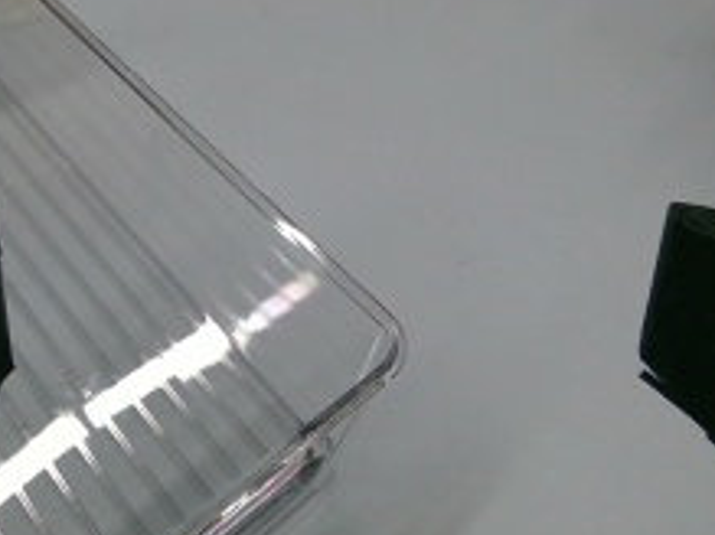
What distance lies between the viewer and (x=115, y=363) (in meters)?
0.216

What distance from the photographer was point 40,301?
22.2 cm

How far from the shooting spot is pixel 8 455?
0.193 meters

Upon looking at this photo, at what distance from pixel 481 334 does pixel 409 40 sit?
16.1cm

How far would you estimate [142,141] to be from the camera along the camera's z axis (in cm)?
27.1

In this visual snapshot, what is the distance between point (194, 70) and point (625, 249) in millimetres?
192

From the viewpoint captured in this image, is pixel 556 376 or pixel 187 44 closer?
pixel 556 376

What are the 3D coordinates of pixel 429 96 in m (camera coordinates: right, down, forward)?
(0.031, -0.077, 0.320)

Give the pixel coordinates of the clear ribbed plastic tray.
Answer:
[79, 334]

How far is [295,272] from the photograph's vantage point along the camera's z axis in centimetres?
24.9

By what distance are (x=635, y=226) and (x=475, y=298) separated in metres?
0.083

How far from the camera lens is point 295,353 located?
231 mm

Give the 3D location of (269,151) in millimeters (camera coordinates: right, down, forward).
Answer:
(-36, -47, 281)

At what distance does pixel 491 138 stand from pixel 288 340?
0.449 ft

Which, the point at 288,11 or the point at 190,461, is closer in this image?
the point at 190,461

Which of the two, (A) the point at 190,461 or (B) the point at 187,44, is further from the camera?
(B) the point at 187,44

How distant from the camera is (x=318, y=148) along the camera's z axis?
288 mm

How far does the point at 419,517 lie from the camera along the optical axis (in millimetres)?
209
